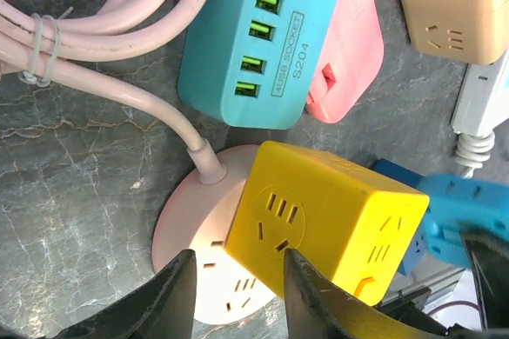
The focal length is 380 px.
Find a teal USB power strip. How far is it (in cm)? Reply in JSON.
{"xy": [254, 38], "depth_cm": 13.7}
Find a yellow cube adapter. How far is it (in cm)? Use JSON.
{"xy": [323, 208], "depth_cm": 14.2}
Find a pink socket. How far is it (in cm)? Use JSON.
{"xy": [349, 65], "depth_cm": 20.0}
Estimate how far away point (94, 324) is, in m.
0.078
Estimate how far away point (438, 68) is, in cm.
29.9
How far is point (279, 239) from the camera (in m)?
0.157
